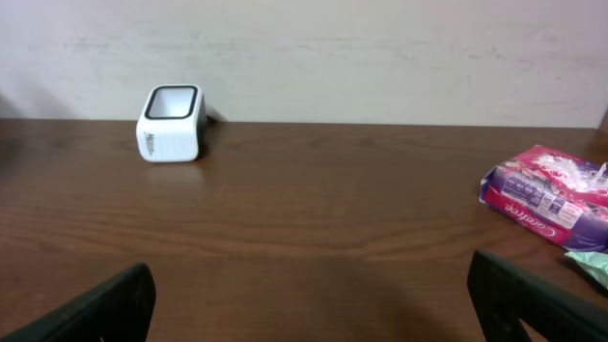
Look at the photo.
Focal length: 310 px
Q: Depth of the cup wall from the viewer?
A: Not in the image
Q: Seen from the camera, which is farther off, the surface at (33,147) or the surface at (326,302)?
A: The surface at (33,147)
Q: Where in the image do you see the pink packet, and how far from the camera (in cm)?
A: (552,195), 32.7cm
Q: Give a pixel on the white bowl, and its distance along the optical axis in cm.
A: Can't see any white bowl
